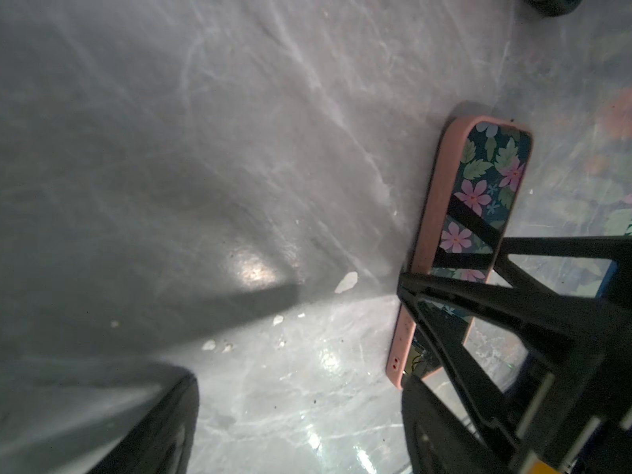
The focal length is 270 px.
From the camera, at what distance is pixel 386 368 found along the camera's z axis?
16.8 centimetres

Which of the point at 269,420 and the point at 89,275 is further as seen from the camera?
the point at 269,420

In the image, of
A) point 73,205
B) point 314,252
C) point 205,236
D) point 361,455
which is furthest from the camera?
point 361,455

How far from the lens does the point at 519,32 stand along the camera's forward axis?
13.9 cm

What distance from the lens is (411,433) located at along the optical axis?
92mm

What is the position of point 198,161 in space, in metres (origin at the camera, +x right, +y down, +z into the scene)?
(-0.033, -0.020, 0.073)

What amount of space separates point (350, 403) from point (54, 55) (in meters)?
0.180

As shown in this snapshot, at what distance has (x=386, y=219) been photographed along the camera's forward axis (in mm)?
125

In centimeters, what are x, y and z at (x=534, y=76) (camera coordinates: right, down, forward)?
(12.5, -8.6, 15.9)

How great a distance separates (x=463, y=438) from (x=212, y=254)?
0.273 feet

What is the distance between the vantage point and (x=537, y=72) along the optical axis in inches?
6.31

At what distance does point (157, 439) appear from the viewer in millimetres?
67

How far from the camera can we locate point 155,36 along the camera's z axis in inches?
2.36

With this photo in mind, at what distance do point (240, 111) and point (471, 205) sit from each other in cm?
12.3

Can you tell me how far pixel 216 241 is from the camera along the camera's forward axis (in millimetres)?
82

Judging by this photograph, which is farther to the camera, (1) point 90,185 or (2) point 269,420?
(2) point 269,420

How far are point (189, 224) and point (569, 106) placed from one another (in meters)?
0.263

